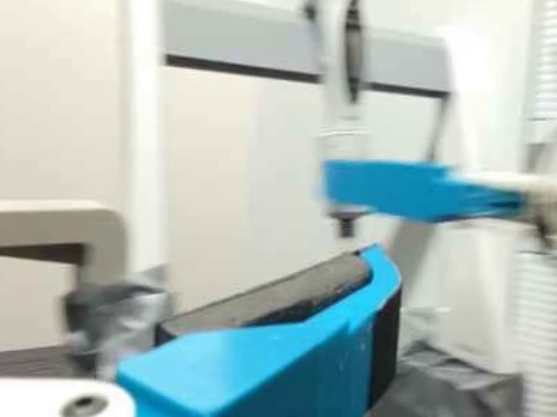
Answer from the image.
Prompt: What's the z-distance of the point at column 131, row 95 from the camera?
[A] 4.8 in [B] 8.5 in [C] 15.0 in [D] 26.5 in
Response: [C] 15.0 in

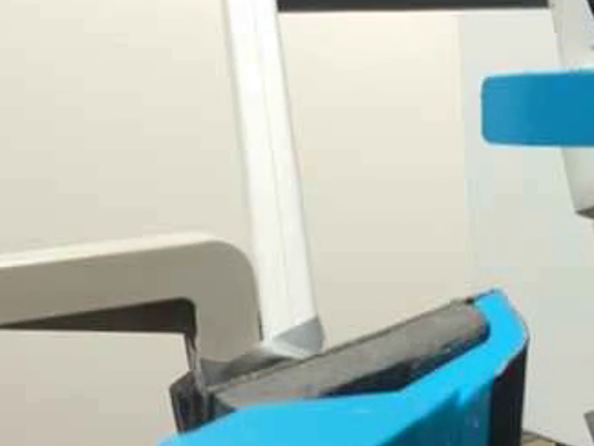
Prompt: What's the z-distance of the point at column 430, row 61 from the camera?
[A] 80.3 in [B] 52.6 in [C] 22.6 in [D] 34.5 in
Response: [D] 34.5 in

